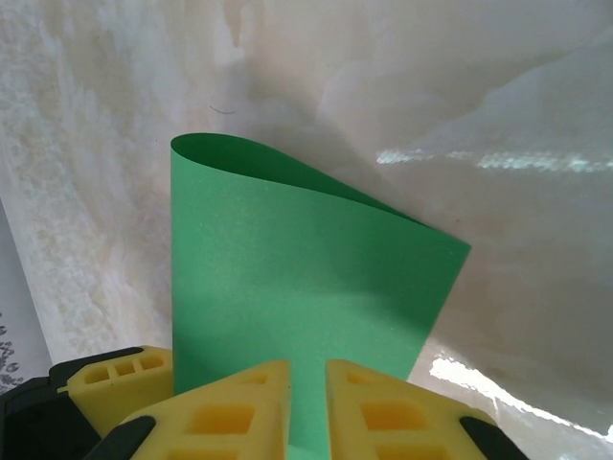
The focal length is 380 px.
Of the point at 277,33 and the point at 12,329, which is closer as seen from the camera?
the point at 277,33

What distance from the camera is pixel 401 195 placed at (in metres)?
0.092

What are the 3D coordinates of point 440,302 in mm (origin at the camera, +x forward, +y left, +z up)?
(92, -32, -17)

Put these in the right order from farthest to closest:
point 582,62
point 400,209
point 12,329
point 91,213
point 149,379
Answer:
point 12,329 → point 91,213 → point 149,379 → point 400,209 → point 582,62

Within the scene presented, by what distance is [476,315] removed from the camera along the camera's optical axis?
0.285 ft

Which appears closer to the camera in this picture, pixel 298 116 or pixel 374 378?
pixel 374 378

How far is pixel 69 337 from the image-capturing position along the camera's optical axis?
408 mm

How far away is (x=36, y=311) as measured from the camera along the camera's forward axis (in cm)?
53.7

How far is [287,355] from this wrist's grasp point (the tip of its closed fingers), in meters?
0.013

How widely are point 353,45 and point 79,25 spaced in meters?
0.173

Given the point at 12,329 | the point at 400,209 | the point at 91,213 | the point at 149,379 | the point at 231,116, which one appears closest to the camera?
the point at 400,209

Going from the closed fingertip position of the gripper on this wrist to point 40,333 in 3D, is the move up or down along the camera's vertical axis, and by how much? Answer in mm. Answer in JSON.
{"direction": "down", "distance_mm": 111}

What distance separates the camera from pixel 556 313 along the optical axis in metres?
0.075

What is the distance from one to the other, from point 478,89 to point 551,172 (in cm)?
2.1

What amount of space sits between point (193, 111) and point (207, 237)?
0.217 ft

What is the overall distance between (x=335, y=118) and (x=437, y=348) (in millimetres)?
65

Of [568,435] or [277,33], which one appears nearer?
[568,435]

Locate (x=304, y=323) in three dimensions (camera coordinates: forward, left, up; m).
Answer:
(0.099, 0.001, -0.024)

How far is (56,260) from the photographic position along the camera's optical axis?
0.356 meters

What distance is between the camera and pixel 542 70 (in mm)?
67

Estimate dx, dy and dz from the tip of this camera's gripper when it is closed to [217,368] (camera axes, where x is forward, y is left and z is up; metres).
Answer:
(0.022, 0.028, -0.006)

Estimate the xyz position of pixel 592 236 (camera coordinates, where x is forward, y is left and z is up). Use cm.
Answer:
(6.8, -5.2, 0.0)

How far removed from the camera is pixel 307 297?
0.096 meters

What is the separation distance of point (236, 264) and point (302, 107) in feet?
0.155

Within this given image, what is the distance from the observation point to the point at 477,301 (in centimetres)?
8.6

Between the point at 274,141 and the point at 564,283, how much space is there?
0.275 ft

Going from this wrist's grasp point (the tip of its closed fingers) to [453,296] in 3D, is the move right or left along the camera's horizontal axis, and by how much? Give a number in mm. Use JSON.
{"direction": "right", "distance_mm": 34}
